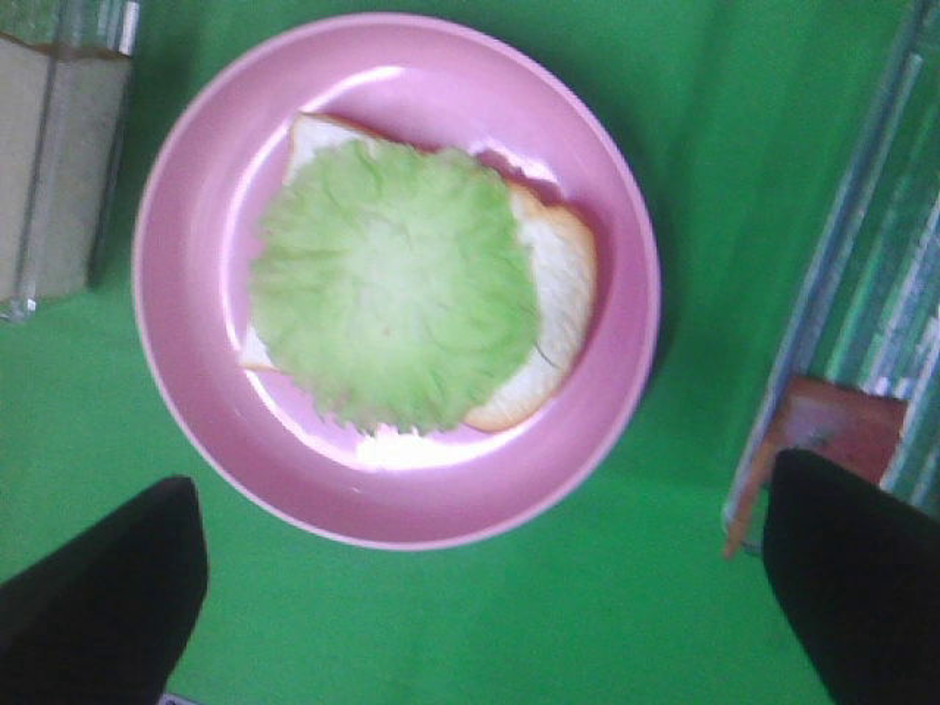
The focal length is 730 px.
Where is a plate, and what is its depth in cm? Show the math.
Location: (429, 81)
Edges: (134, 281), (658, 281)
Span in pixels = 658 - 134 = 524 px
True span ≈ 20.4 cm
Depth = focal length · true span / span in pixels = 730 · 20.4 / 524 = 28.4 cm
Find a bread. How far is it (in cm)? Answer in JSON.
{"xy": [555, 238], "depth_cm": 26.4}
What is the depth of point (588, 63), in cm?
27.5
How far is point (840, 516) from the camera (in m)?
0.098
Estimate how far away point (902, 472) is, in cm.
27.3
